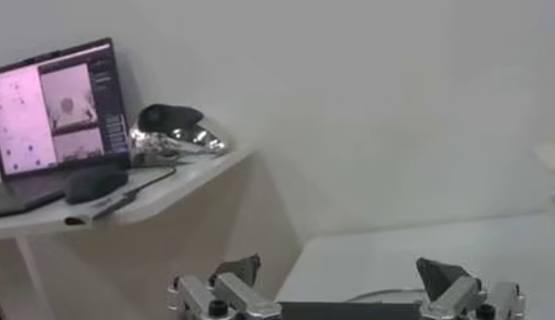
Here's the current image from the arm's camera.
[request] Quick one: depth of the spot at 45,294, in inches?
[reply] 43.9in
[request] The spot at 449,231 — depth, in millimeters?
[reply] 682mm
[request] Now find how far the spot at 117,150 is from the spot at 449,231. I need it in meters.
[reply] 0.666m
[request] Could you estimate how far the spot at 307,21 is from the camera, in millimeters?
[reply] 726mm
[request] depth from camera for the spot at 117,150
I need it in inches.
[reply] 34.1in
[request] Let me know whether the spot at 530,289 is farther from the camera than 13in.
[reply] yes
